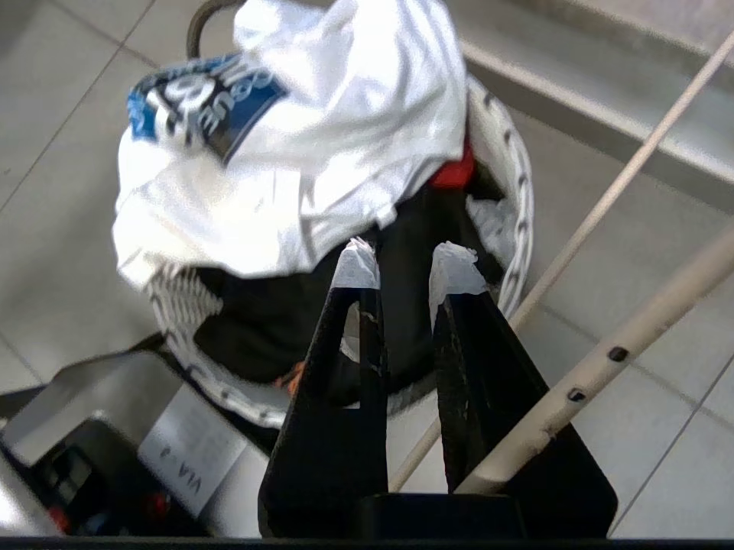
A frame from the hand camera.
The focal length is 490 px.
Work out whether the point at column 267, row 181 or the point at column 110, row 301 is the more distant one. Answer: point at column 110, row 301
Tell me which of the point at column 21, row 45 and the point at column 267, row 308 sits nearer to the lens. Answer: point at column 267, row 308
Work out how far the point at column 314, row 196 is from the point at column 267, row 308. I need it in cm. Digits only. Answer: 13.4
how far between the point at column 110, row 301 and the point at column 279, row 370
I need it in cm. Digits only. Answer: 57.8
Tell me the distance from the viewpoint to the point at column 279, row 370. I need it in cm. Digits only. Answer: 46.6
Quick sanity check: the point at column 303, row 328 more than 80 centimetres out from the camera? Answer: No.
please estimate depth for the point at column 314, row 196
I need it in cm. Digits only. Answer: 40.8
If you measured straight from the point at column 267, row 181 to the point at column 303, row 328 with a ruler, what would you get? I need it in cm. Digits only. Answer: 14.4
